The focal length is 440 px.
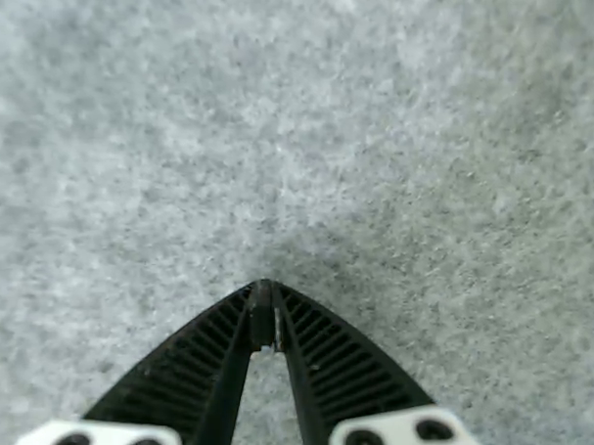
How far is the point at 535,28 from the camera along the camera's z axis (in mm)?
105

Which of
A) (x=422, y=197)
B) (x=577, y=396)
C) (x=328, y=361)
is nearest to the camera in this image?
(x=328, y=361)

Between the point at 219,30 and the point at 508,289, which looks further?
the point at 508,289

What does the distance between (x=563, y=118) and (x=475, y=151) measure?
0.023 metres

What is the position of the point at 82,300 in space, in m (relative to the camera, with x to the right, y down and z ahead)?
(-0.055, 0.020, 0.115)

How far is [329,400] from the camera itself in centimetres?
8.4

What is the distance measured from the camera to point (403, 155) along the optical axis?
0.111 metres

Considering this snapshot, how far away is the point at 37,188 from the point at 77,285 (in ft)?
0.086

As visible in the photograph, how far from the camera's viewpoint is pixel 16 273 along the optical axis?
11.1cm

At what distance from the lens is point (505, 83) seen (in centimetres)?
10.8

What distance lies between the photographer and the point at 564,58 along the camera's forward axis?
0.354ft

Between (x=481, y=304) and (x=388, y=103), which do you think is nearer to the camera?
(x=388, y=103)

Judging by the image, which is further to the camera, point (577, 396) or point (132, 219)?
point (577, 396)

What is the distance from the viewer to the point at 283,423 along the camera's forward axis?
0.133 meters

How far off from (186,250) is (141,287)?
0.61 inches

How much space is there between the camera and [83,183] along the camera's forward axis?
105mm

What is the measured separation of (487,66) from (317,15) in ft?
0.139

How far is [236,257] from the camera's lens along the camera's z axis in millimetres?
115

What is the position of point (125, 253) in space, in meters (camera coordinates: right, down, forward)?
(-0.043, 0.008, 0.112)

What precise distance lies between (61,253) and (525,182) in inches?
4.69

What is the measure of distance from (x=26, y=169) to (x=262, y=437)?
0.320 ft

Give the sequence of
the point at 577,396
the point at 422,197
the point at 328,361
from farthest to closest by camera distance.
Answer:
the point at 577,396 > the point at 422,197 > the point at 328,361

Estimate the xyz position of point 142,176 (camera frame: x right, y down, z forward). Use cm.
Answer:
(-3.7, -1.1, 10.6)
